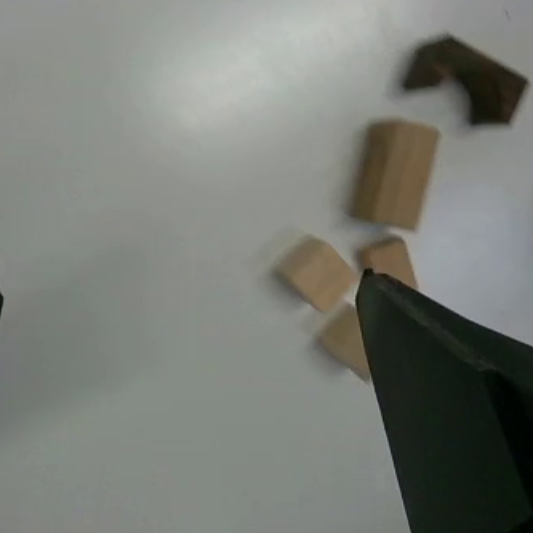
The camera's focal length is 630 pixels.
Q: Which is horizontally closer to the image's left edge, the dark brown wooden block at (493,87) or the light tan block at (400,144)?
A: the light tan block
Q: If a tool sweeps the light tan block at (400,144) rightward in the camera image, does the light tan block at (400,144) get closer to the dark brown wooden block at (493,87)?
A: yes
